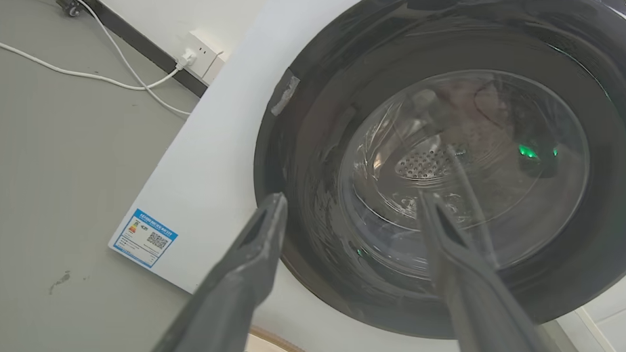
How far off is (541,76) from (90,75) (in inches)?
38.59

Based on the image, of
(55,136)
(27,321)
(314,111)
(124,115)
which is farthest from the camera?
(124,115)

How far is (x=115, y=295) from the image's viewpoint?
0.576 metres

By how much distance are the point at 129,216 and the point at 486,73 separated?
53.7cm

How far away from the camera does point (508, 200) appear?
440 millimetres

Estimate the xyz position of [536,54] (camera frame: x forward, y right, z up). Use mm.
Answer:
(303, 221, 122)

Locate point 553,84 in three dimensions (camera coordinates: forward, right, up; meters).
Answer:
(0.319, 0.252, 0.097)

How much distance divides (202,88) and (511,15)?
0.986 meters

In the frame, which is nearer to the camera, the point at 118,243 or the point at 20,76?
the point at 118,243

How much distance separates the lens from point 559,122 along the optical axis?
0.346m

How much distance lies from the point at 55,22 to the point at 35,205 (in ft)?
1.952

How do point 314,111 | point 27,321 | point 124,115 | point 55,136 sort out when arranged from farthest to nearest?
point 124,115 → point 55,136 → point 27,321 → point 314,111

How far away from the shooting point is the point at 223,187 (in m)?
0.475

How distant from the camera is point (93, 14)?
1.026 meters

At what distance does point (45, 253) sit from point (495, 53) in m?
0.696

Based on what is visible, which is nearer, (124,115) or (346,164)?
(346,164)

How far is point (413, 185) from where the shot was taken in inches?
18.34

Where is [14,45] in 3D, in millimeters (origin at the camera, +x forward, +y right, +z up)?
(802, -665, 292)

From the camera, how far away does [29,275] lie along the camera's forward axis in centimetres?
52.9

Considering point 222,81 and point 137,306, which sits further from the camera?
point 137,306

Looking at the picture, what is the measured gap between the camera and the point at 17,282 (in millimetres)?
513

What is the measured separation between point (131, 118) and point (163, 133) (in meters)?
0.077

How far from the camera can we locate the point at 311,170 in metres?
0.412
